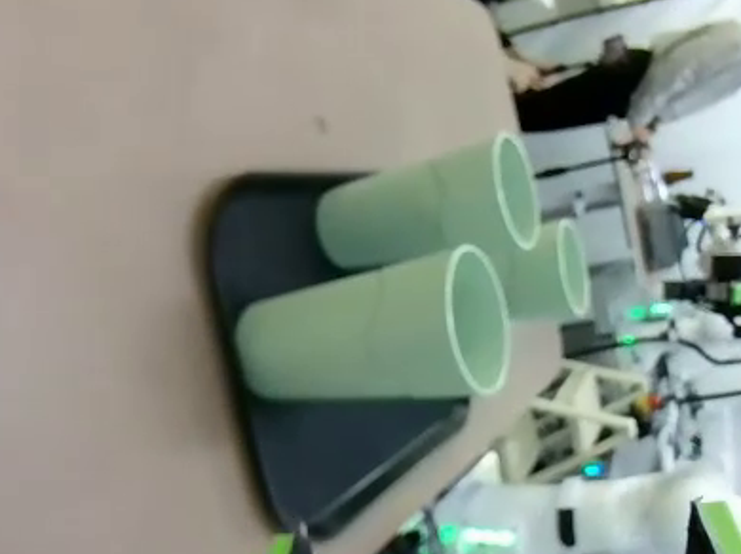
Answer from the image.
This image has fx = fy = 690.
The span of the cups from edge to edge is 7.5 centimeters.
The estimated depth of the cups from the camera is 37.9 centimeters.
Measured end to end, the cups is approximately 17.4 centimeters.
